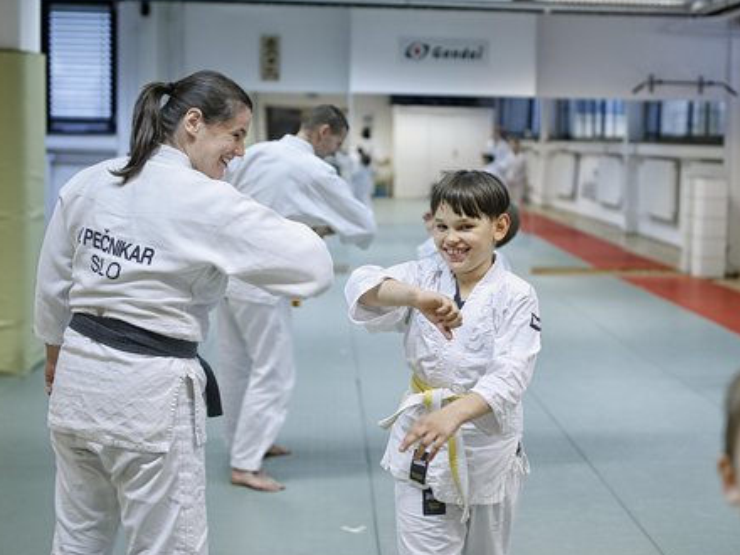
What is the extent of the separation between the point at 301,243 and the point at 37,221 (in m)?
5.96

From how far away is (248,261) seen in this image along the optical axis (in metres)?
2.89

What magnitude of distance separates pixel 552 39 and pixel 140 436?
12.9 m

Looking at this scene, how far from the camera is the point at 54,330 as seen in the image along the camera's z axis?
325 centimetres

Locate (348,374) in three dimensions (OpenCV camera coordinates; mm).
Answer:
(-147, 680, 8501)

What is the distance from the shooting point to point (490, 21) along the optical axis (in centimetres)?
1470

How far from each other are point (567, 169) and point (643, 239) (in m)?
5.77

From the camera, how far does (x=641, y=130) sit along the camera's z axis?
20339mm

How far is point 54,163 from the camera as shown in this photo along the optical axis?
15.5 m

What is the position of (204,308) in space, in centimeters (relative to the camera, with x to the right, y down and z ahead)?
(-42, 8, 308)

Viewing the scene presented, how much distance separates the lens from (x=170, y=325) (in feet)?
9.65

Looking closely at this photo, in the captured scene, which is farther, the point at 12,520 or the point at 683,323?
the point at 683,323

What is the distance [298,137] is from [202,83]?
9.22 feet

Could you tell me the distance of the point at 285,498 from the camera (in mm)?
5464

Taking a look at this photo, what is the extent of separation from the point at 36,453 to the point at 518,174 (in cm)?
1435

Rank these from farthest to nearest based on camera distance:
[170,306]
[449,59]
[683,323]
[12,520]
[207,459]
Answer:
1. [449,59]
2. [683,323]
3. [207,459]
4. [12,520]
5. [170,306]

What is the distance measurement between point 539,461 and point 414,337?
315cm

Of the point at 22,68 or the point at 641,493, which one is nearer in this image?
the point at 641,493

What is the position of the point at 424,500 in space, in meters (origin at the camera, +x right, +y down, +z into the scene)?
(0.14, 0.57, 3.08)

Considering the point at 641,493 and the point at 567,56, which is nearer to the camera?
the point at 641,493

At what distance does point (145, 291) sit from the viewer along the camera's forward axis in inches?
115

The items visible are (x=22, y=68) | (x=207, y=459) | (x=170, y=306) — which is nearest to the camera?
(x=170, y=306)

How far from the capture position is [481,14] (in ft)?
48.2
